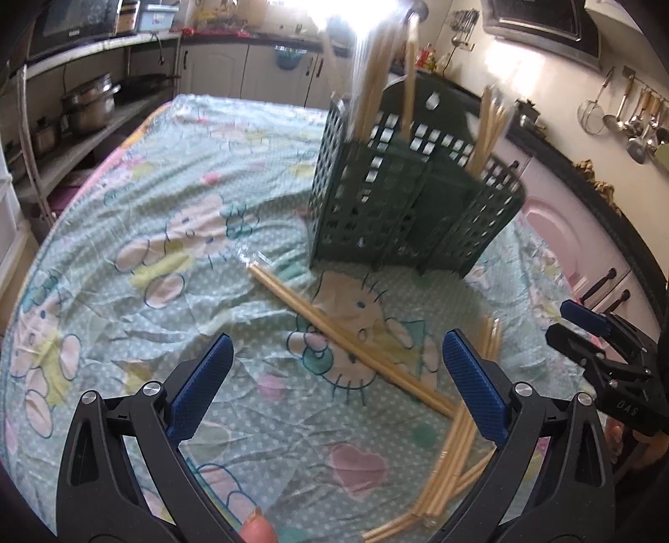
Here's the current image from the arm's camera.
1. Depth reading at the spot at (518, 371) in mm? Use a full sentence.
From the lens, the spot at (518, 371) is about 185 mm away.
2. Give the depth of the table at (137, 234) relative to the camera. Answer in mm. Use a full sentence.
The table at (137, 234) lies at roughly 174 mm from the camera.
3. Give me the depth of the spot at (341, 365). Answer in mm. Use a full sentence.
Measured from the camera, the spot at (341, 365) is 158 mm away.
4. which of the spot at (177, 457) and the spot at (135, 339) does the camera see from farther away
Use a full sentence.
Between the spot at (177, 457) and the spot at (135, 339), the object deeper in the scene is the spot at (135, 339).
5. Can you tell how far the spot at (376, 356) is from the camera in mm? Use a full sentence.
Seen from the camera, the spot at (376, 356) lies at a depth of 166 mm.
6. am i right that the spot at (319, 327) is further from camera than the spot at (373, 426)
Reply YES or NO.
YES
